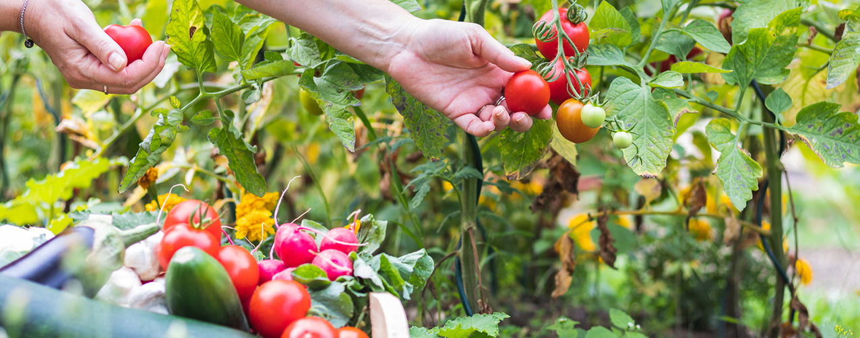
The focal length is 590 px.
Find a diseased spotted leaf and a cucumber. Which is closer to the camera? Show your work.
Diseased spotted leaf: at (732, 163), depth ≈ 72.7 cm
Cucumber: at (202, 290), depth ≈ 49.5 cm
Compare the depths: 49.5 < 72.7
Closer: cucumber
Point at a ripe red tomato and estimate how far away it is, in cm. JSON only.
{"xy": [186, 240], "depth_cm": 53.9}
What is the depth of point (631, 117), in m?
0.71
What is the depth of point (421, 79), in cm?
78.9
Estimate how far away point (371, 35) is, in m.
0.79
